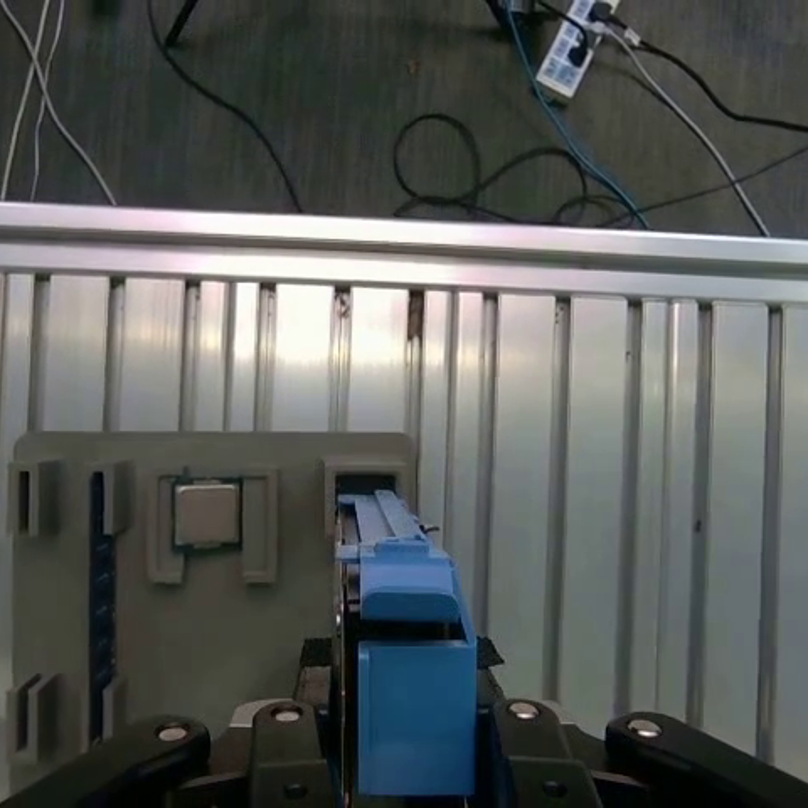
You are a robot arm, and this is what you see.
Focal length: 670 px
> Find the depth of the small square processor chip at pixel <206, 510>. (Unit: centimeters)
33.4 cm
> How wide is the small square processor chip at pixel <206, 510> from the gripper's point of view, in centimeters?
3.2 cm
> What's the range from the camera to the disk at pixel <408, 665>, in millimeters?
119 mm
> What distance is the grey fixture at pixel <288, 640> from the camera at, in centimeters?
34.3 cm
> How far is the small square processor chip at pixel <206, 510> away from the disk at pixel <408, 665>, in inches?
9.1 in
